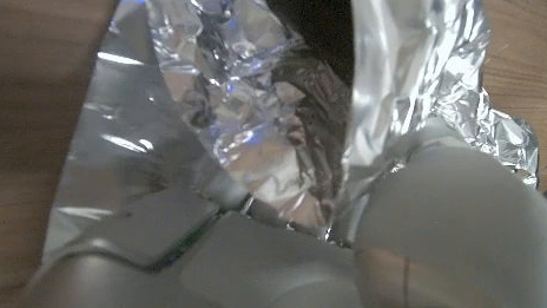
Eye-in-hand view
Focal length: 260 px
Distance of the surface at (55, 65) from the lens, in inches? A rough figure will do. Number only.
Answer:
4
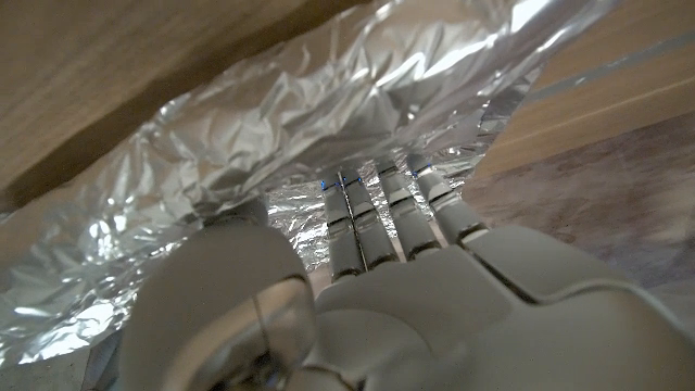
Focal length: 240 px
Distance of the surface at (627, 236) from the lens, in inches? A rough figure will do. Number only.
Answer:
13
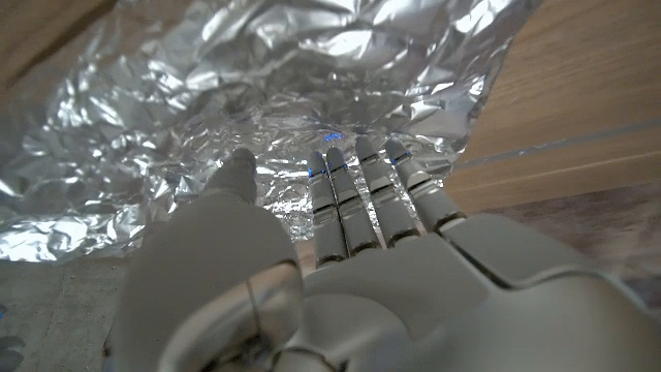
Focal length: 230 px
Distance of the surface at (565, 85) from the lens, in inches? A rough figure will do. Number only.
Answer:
7
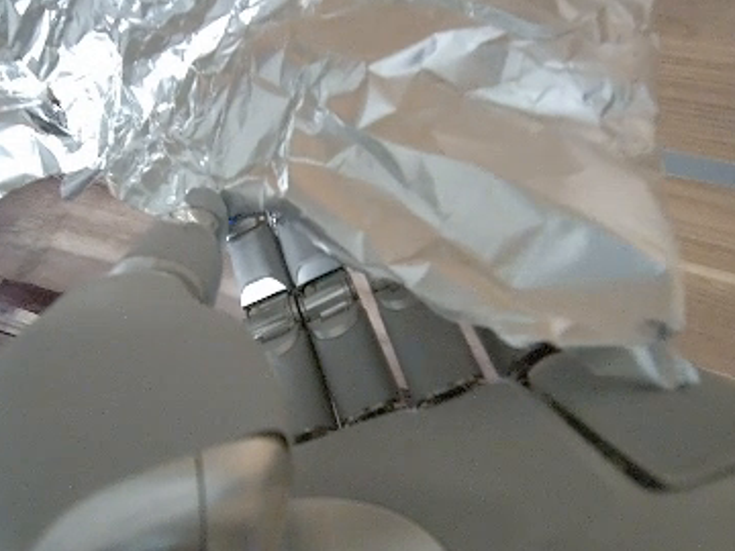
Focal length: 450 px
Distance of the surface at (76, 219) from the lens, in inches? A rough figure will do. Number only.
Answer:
24
